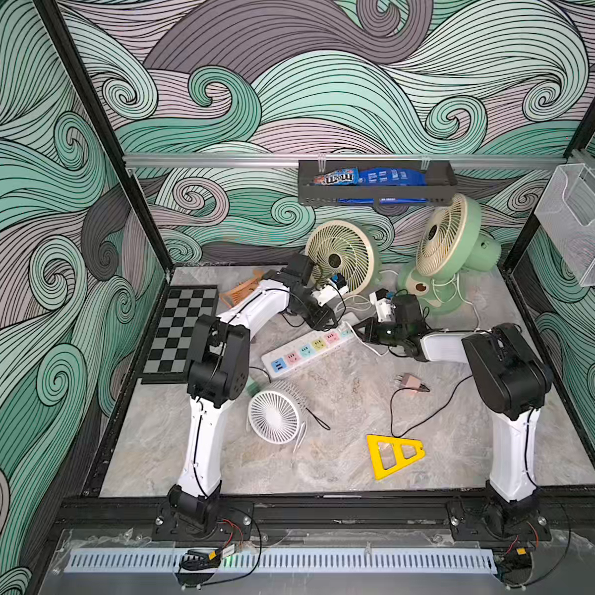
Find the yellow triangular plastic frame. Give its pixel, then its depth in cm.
(380, 471), 80.7 cm
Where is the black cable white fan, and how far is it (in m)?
(276, 410), 0.796 m
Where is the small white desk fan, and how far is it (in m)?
(276, 412), 0.798 m
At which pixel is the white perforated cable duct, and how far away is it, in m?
(158, 561), 0.709 m
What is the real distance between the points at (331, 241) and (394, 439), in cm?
55.9
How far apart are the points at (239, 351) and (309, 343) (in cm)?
44.5
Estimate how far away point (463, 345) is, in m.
0.597
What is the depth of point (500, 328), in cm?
60.2
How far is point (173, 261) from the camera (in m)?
1.262
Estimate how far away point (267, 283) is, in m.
0.742
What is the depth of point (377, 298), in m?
0.957
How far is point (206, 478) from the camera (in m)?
0.632
